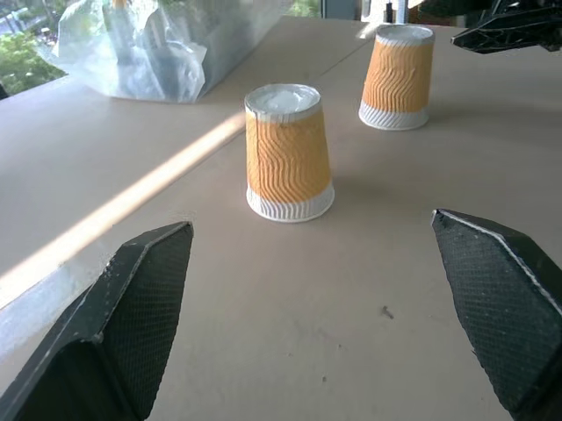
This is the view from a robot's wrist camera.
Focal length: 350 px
### Quick sanity check: pixel [177, 52] more than 59 centimetres out from the camera? Yes or no?
no

### Pixel [125, 31] or pixel [421, 31]: which one is nearer the camera?
pixel [421, 31]

### Given 20 centimetres, is pixel [186, 124] nearer the camera than that? Yes or no?
no

### Checking: how far is pixel [177, 52] from pixel [267, 349]? Roughly is fine. Write numbers in words.
thirty-eight centimetres

